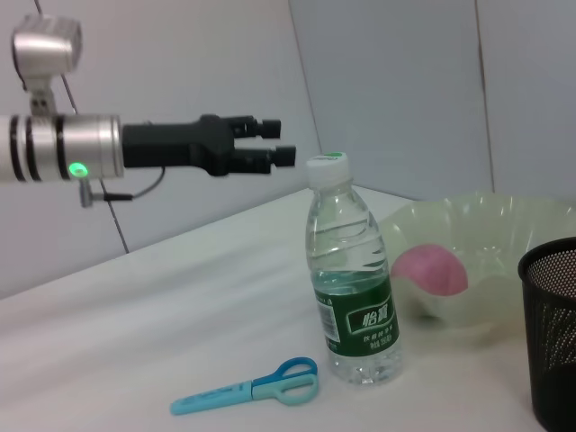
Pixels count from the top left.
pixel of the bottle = (353, 288)
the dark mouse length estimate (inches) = Not in view
